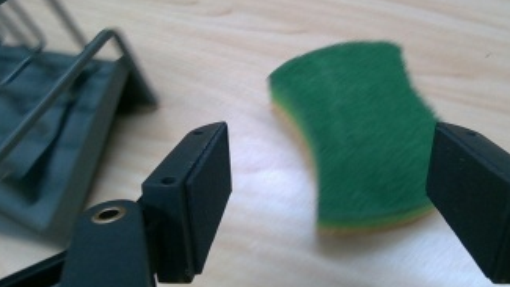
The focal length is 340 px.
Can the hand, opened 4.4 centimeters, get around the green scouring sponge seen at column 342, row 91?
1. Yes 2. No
2. No
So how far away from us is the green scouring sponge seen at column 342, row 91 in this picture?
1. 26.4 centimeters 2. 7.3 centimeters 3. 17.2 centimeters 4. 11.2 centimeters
3. 17.2 centimeters
